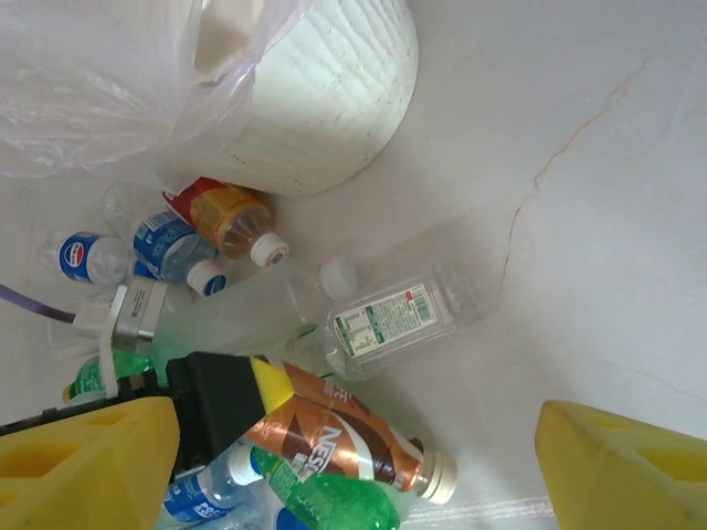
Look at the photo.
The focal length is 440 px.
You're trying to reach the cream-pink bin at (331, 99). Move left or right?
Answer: left
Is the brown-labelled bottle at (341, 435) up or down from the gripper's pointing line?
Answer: down
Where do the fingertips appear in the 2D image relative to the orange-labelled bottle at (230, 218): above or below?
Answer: below
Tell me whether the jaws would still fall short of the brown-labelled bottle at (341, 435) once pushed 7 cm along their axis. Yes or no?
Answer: yes
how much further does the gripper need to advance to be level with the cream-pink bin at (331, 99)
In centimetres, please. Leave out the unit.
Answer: 22.1
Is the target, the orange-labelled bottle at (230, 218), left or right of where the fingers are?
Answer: left
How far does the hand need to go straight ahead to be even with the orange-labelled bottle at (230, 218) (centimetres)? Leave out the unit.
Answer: 27.6
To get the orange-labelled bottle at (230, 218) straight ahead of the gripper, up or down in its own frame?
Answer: down
